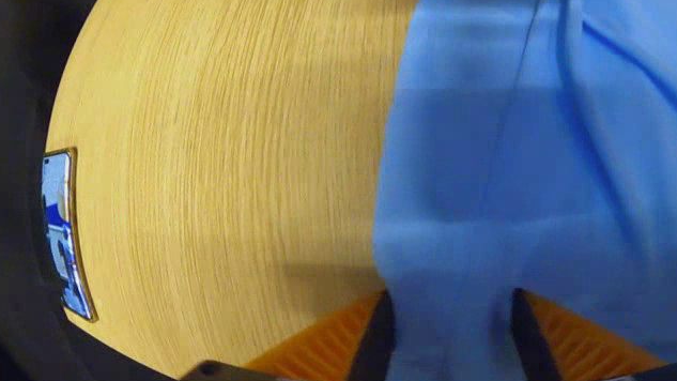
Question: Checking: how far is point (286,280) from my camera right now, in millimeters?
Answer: 165 mm.

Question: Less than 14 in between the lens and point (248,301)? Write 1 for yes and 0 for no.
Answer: 1

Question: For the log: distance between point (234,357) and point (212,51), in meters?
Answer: 0.204 m.

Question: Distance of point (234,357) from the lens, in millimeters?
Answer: 174 mm.

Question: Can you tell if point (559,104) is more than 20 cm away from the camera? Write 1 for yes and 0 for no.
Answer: 0

